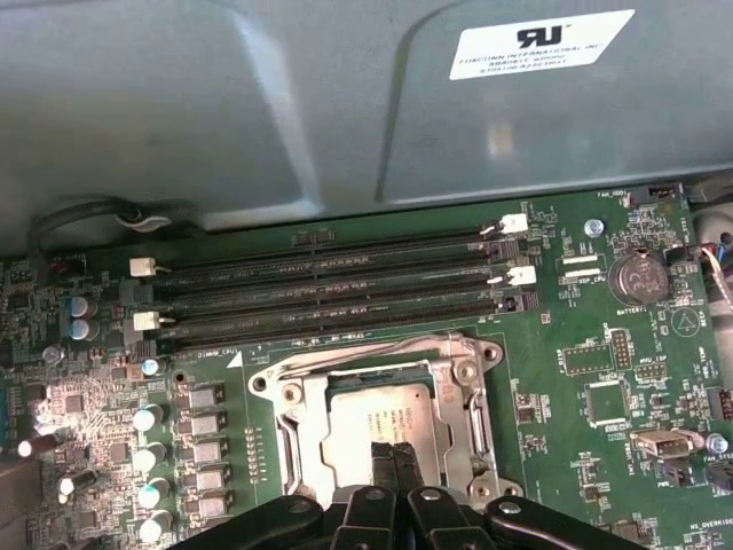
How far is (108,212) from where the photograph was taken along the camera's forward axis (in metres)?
0.151

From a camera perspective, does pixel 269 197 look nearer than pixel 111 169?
No

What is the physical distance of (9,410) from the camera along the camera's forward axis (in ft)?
0.589

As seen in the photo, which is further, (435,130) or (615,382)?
(615,382)

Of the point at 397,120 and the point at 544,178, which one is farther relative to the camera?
the point at 544,178

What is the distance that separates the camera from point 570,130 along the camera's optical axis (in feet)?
0.424

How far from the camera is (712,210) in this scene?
0.210 metres

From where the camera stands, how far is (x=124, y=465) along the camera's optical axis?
0.178m

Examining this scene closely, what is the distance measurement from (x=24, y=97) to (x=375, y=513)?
0.367 feet

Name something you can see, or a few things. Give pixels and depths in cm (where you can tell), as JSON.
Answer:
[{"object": "case wall", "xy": [229, 103], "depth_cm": 9.8}, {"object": "cpu cover", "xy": [458, 402], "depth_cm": 17.6}, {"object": "thin wire lever", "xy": [344, 359]}]

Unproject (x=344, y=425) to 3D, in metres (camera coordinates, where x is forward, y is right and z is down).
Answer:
(0.174, -0.009, 0.056)

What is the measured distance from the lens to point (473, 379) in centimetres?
17.8

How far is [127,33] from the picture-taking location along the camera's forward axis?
0.241ft

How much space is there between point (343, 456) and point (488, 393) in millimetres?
63

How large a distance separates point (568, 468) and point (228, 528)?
144 millimetres

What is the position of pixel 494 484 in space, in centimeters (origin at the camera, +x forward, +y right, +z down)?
(17.5, 5.0, 7.9)

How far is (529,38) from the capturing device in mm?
83

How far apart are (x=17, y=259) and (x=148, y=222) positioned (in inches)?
2.72
